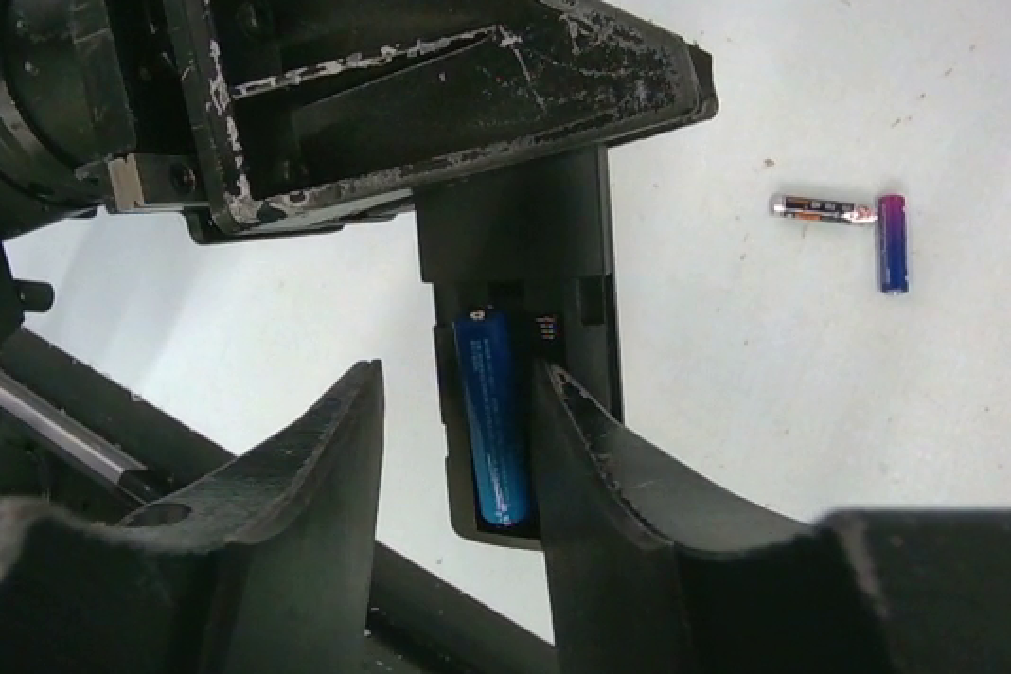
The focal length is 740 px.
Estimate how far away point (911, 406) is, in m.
0.31
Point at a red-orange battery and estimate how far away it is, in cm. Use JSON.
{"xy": [818, 209], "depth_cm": 33.0}
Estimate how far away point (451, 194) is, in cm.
14.5
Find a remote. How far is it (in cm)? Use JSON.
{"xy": [502, 245], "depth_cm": 14.3}
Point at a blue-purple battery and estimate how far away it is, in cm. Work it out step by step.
Position in the image: (892, 241)
Edges: (890, 193), (893, 292)
Apparent span = √((893 − 890)² + (292 − 193)²) = 99 px
Physical span ≈ 4.4 cm
Depth = focal length × physical span / apparent span = 740 × 4.4 / 99 = 32.9 cm
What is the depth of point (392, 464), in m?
0.38
